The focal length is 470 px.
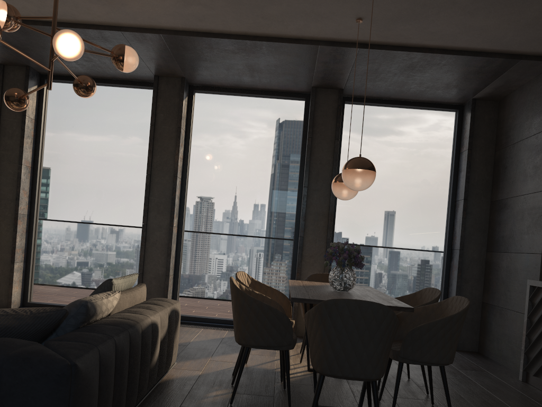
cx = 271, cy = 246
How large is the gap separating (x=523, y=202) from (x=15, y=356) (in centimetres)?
477

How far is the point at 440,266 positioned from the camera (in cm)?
588

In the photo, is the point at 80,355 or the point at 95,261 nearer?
the point at 80,355

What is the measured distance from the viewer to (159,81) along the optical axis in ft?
18.7

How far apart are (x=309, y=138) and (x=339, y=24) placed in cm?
166

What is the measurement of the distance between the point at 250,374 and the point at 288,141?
10.4 ft

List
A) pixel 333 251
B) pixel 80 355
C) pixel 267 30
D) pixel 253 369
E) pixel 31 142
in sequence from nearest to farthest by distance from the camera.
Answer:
pixel 80 355
pixel 333 251
pixel 253 369
pixel 267 30
pixel 31 142

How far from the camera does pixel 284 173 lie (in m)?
5.92

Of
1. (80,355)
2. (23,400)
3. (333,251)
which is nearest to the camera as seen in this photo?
(23,400)

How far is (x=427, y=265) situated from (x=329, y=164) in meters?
1.78

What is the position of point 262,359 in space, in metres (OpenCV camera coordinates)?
(-0.08, 1.06, 4.42)

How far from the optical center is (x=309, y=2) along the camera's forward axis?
377 centimetres

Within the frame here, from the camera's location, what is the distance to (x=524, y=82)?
195 inches

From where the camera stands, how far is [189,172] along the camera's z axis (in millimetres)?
5951

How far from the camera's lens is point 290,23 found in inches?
164

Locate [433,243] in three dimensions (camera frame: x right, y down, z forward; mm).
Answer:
(2046, -36, 5877)

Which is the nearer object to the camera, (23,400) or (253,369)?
(23,400)

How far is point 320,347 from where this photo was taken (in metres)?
2.59

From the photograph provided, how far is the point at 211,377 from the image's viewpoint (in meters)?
3.71

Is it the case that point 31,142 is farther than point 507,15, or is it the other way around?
point 31,142

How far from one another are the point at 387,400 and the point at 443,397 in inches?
20.4

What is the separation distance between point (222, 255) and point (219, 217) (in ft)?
1.57

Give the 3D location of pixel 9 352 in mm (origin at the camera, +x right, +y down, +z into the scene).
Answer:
(-1040, 421, 1862)
